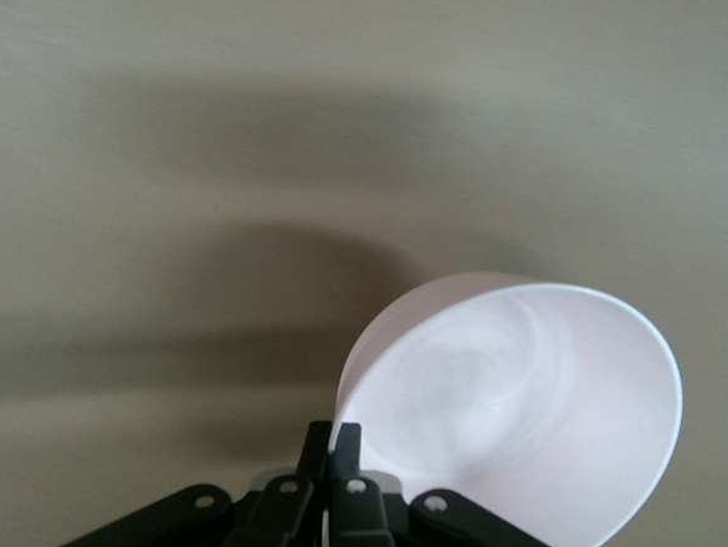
Depth-wise, which is further back, the spot at pixel <232, 260> or the spot at pixel <601, 238>?
spot at pixel <601, 238>

What's the range from the camera to the spot at pixel <373, 332>? [millimeters] Digits only.
166

Tell me the distance from the viewpoint to the spot at pixel <375, 117>. [millimeters] Digits only.
194

Between the spot at pixel <686, 10> and the spot at pixel <9, 463>, how far is it? [millimeters] Digits only.
354

Of the spot at pixel <686, 228> and the spot at pixel <686, 10>, which lies nearer to the camera?
spot at pixel <686, 10>

What's the depth to the spot at pixel <9, 463>? [millimeters] Digits only.
191

